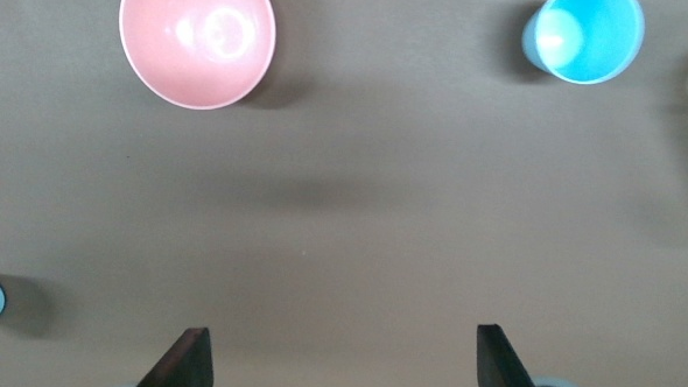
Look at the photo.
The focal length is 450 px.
<question>Which direction, left or right, aligns the end effector with the pink bowl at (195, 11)?</question>
<answer>left</answer>
<question>Which direction, left or right, aligns the end effector with the bright-inside blue cup at (584, 36)?</question>
<answer>right</answer>
<question>how far till the fingertips are even with the pink bowl
Use cm.</question>
<answer>26.5</answer>
<question>Give the up/down error between the gripper's forward axis and the pink bowl, measured in the wrist camera view. Use cm. Positive means down.</question>
<answer>-17.2</answer>
<question>Report the bright-inside blue cup at (584, 36)'s offset above or below the gripper's aim line in the gripper's frame. Use cm. Use signs: + is down.</question>
<answer>-14.8</answer>
<question>Robot self-check: advance 41 cm in gripper direction; still short of the bright-inside blue cup at (584, 36)? Reply YES or NO.</question>
<answer>NO</answer>
